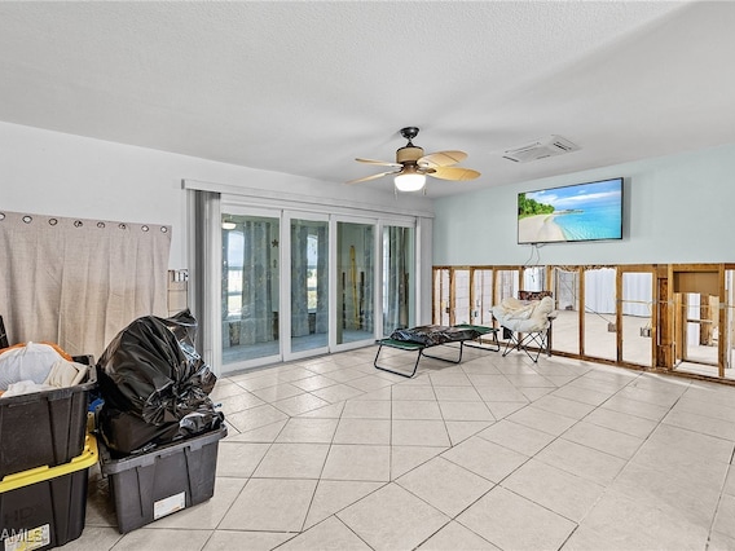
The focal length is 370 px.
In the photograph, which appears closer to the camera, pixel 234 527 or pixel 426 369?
pixel 234 527

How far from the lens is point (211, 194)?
4.22 meters

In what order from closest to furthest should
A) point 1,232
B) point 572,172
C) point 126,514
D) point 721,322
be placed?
point 126,514
point 1,232
point 721,322
point 572,172

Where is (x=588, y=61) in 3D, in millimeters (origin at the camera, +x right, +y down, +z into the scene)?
(1333, -1294, 2237)

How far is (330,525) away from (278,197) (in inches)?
147

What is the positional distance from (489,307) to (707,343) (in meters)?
2.85

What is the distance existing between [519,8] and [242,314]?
4.17 metres

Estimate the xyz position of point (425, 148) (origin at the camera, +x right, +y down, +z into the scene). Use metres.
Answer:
(0.58, -1.29, 3.74)

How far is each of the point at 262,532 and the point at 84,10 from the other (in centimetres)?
264

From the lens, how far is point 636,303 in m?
4.55

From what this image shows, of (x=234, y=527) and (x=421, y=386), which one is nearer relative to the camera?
(x=234, y=527)

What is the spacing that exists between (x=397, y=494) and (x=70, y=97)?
11.3 ft

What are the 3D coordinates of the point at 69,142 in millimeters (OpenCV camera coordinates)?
(-2717, -1207, 3372)

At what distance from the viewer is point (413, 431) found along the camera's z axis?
278cm

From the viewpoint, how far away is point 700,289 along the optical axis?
4.07 m

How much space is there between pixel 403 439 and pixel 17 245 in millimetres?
3522

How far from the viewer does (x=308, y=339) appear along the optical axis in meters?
5.29

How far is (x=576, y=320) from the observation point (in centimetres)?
577

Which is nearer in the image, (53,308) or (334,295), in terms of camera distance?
(53,308)

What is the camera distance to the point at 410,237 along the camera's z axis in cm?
650

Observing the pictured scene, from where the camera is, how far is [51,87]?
8.27ft

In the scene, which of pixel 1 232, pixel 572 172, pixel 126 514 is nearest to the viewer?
pixel 126 514

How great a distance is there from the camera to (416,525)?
178 centimetres
